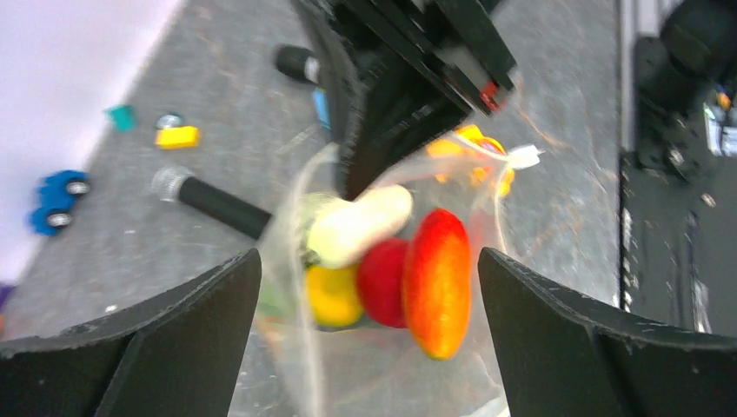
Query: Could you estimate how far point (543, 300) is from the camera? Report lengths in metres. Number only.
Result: 0.092
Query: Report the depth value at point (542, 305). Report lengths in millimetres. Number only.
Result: 92
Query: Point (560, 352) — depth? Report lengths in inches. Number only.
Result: 3.3
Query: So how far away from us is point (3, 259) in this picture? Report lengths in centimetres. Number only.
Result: 48.6
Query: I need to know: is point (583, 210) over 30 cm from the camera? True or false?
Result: True.
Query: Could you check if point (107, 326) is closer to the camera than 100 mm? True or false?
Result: True.
